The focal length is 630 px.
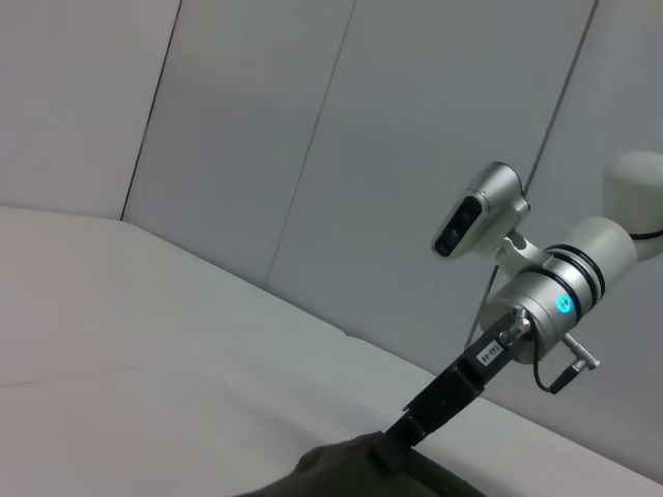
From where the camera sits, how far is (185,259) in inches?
45.58

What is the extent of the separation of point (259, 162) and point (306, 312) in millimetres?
286

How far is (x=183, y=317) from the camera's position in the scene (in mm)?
840

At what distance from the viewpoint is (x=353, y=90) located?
1041 millimetres

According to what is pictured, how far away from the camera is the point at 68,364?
0.595 m

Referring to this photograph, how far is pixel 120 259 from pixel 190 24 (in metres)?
0.499

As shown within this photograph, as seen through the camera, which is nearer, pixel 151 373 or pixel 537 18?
pixel 151 373

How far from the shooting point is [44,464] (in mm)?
435

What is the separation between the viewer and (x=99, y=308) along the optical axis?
0.772 meters

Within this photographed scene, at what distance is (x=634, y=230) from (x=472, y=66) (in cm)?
46.3

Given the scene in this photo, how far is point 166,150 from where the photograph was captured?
125.0 cm

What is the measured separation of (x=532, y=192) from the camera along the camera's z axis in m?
0.890

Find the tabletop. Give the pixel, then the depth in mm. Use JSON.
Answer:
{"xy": [156, 343], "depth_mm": 721}

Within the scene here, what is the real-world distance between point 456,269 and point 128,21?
741 millimetres

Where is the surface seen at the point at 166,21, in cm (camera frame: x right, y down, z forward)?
(-30.4, -44.4, 122.0)

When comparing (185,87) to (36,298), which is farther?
(185,87)

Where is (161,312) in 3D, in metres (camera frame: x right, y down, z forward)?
(-0.215, 0.078, 0.833)

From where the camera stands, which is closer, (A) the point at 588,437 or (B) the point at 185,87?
(A) the point at 588,437
